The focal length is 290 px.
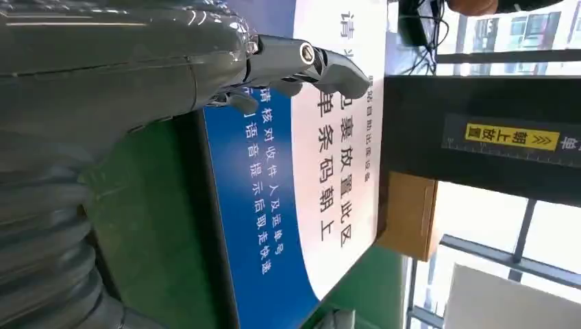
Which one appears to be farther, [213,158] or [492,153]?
[492,153]

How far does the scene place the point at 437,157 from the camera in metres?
0.361

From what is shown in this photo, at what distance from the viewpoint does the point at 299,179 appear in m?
0.272

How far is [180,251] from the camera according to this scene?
22.0 cm

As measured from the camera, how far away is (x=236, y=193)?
0.214 metres

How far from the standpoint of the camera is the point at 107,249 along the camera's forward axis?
0.590 feet

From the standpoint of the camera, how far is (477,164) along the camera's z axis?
334mm

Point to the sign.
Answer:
(322, 185)

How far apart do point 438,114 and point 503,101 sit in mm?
65

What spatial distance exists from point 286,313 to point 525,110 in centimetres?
31.6

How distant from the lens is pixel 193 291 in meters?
0.237

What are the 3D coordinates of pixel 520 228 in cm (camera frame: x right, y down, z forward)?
(152.0, 42.3, 196.1)

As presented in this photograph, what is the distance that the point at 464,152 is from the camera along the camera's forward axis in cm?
33.9

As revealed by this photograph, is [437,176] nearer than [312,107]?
No

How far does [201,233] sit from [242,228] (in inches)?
1.40

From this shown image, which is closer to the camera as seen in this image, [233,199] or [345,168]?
[233,199]

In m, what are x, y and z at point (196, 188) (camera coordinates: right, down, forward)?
(-0.074, 0.017, 0.220)

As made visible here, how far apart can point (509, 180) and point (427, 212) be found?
4.88 inches
